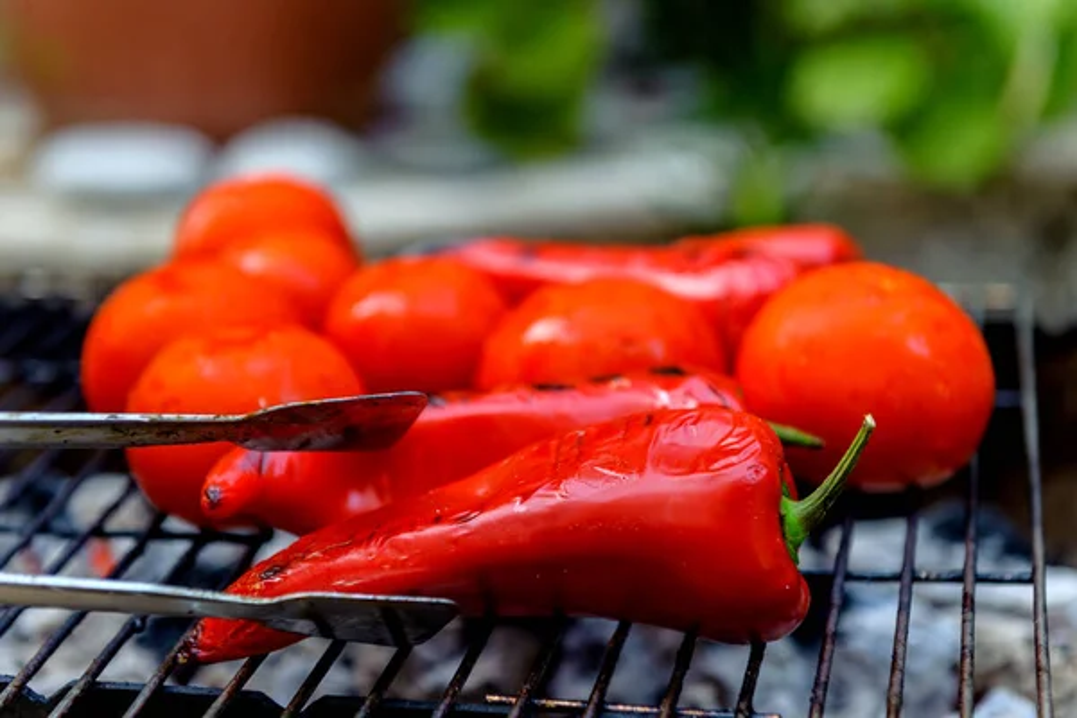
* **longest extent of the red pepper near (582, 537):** 16 cm
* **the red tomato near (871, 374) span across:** 7 cm
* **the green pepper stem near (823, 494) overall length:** 4 cm
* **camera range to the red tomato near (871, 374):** 56 cm
